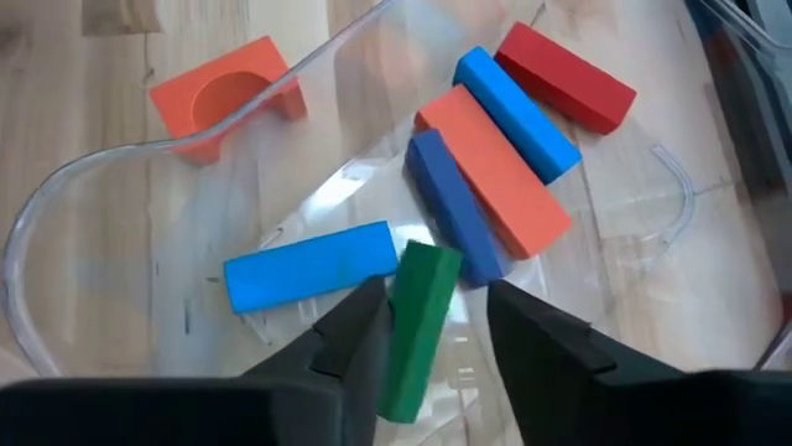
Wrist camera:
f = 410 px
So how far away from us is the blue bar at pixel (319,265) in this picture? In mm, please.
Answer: 184 mm
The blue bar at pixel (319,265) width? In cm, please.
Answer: 2.5 cm
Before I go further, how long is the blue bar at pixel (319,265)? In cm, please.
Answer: 7.5 cm
